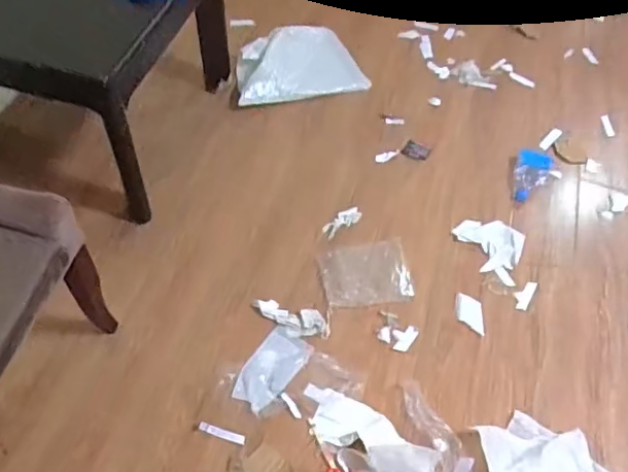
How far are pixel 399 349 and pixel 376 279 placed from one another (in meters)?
0.18

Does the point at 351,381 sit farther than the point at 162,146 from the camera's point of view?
No

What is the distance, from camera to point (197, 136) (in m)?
1.61

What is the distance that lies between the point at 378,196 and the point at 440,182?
0.596 feet

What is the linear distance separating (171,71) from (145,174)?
42.5 cm

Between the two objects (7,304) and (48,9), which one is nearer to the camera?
(7,304)

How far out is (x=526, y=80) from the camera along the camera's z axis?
6.086ft

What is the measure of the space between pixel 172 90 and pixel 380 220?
2.400 feet

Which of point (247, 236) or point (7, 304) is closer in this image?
point (7, 304)

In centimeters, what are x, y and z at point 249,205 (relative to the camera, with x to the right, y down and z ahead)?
(-16.5, -7.8, 149.5)

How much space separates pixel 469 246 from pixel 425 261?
0.13 m

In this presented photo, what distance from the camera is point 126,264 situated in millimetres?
1344

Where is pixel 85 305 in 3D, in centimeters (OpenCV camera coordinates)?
(-43.3, 13.2, 110.8)

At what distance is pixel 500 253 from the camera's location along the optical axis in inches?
57.06

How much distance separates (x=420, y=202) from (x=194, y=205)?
0.58 meters

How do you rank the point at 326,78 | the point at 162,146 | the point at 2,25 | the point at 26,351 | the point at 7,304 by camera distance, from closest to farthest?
the point at 7,304, the point at 26,351, the point at 2,25, the point at 162,146, the point at 326,78

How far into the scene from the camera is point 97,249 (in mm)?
1332

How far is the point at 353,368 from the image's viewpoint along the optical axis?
124.0 cm

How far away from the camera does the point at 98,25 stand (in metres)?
1.42

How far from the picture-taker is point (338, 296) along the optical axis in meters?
1.33

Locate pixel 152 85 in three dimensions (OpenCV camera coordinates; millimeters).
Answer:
(-470, -440, 1701)

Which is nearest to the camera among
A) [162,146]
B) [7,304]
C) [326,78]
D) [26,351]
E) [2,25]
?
[7,304]

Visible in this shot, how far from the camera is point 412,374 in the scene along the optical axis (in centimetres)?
125.2
